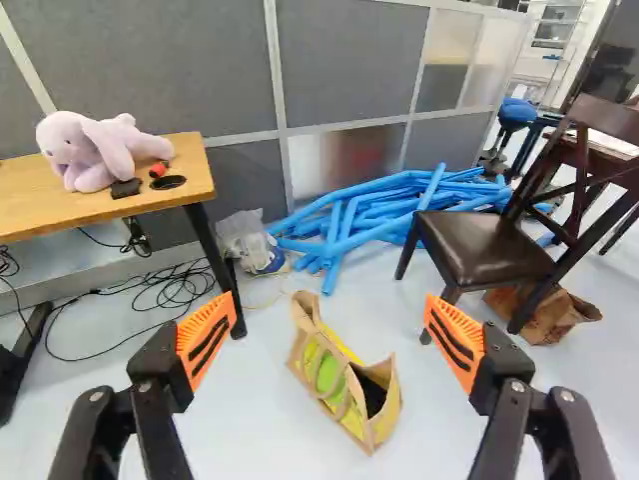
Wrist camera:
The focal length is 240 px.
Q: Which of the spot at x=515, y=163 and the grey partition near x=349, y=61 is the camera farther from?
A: the spot at x=515, y=163
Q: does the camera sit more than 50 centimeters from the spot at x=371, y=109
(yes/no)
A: yes
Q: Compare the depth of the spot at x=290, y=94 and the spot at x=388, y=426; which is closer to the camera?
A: That's the spot at x=388, y=426.
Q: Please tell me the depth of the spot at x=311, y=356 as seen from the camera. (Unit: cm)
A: 86.9 centimeters.
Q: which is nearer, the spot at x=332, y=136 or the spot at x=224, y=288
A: The spot at x=224, y=288 is nearer.
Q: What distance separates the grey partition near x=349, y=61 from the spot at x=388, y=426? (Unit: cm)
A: ~149.8 centimeters
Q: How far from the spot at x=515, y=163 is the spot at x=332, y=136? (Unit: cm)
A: Best guess: 161.9 centimeters.
